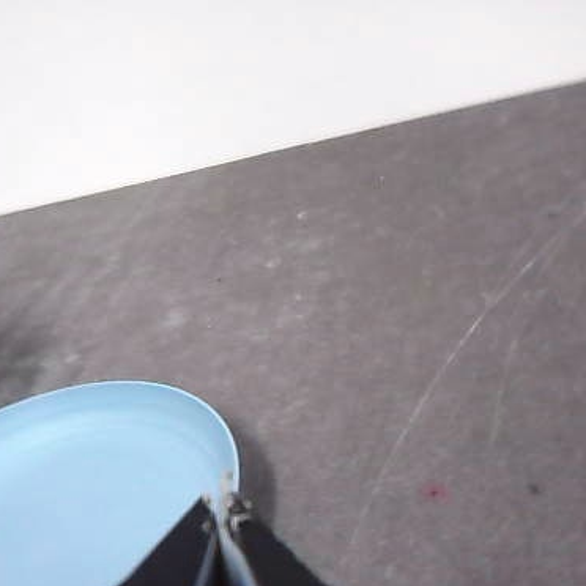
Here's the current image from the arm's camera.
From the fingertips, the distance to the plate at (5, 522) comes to 0.24 m.
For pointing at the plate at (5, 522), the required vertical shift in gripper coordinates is down.
